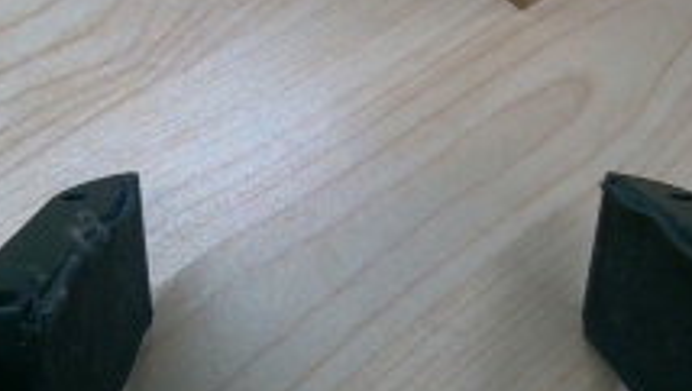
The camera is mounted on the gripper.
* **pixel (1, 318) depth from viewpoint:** 6.2 cm
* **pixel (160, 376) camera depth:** 9.8 cm
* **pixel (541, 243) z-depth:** 11.2 cm
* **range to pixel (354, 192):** 11.4 cm
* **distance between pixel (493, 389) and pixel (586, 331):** 1.7 cm
